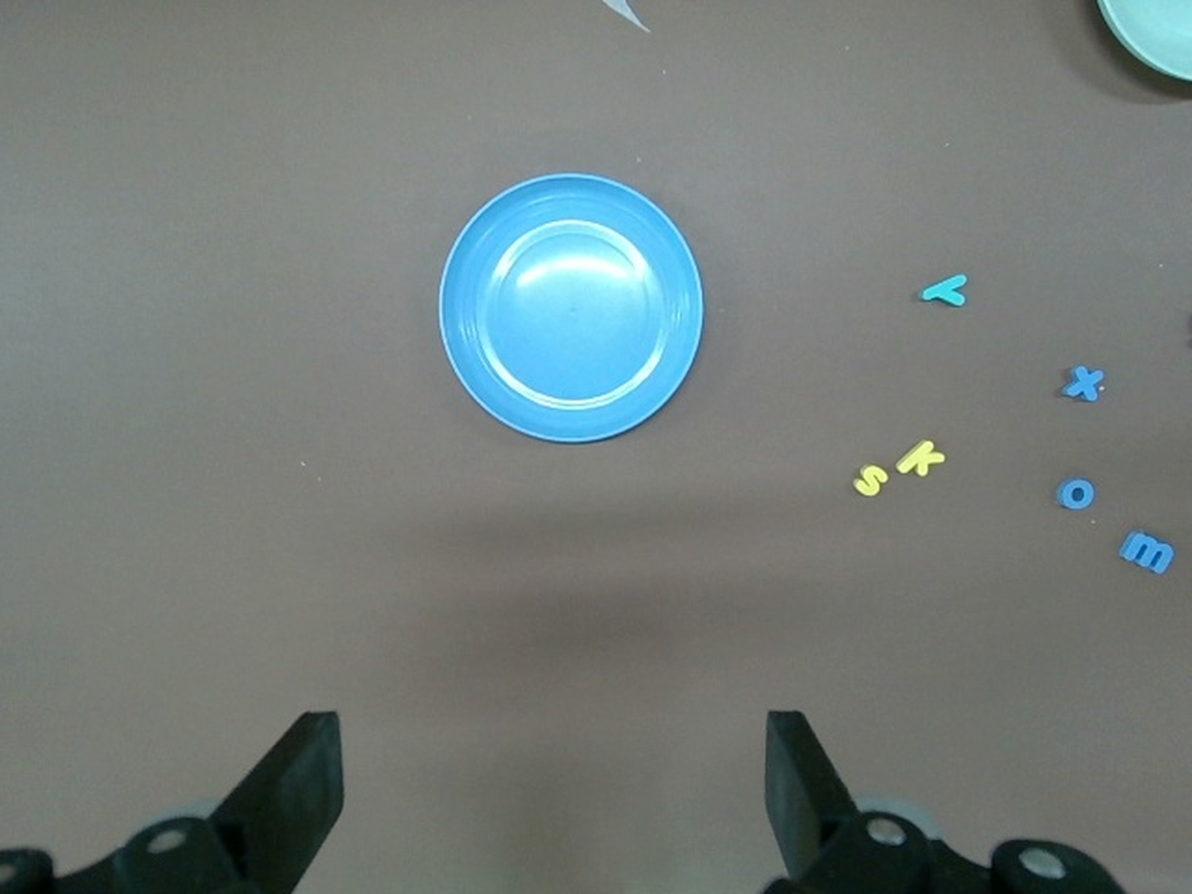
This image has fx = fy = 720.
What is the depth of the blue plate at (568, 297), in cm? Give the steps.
Actual span ~ 19.9 cm
Opposite edges: (570, 174), (570, 440)
Apparent span = 440 - 174 = 266 px
Distance = focal length * actual span / apparent span = 720 * 19.9 / 266 = 53.9 cm
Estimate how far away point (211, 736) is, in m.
0.625
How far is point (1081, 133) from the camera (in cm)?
53.5
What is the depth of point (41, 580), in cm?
60.6
